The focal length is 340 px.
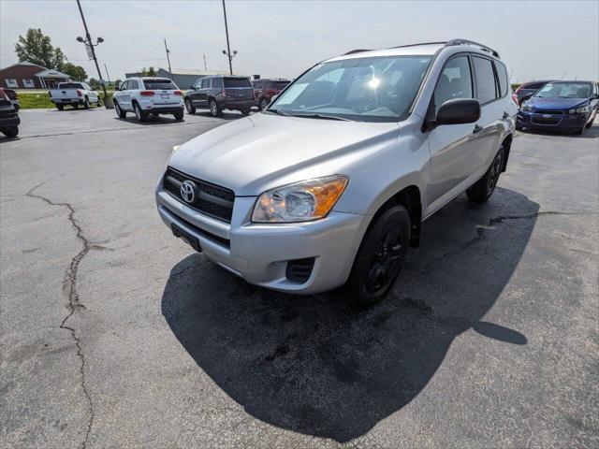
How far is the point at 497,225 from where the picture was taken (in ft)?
12.8

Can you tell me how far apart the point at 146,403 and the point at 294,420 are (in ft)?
2.64

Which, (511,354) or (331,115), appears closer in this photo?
(511,354)

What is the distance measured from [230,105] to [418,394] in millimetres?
15636

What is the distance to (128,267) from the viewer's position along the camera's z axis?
10.3ft

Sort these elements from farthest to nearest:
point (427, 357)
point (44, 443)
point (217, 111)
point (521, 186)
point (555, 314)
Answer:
1. point (217, 111)
2. point (521, 186)
3. point (555, 314)
4. point (427, 357)
5. point (44, 443)

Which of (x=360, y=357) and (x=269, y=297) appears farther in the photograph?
(x=269, y=297)

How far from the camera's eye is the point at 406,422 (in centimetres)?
169

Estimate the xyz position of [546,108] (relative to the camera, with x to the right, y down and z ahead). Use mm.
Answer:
(7395, -3466, 10047)

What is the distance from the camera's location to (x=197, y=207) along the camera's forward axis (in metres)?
2.22

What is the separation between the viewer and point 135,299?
8.73 ft

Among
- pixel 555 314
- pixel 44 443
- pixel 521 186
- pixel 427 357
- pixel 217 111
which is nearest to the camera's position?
pixel 44 443

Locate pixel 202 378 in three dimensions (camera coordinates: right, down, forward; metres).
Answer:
(-0.56, 0.90, 1.95)

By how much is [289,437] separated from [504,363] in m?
1.35

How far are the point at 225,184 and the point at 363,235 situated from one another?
895 mm

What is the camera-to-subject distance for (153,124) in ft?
44.3

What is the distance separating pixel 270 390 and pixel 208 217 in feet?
3.55

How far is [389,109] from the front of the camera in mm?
2564

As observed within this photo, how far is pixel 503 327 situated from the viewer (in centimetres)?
229

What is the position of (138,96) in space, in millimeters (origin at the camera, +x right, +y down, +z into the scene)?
(-6558, -5189, 13609)

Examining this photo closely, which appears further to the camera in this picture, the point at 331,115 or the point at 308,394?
the point at 331,115

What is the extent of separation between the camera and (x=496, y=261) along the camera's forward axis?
3.14 m

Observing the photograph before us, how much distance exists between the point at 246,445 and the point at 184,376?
1.91ft
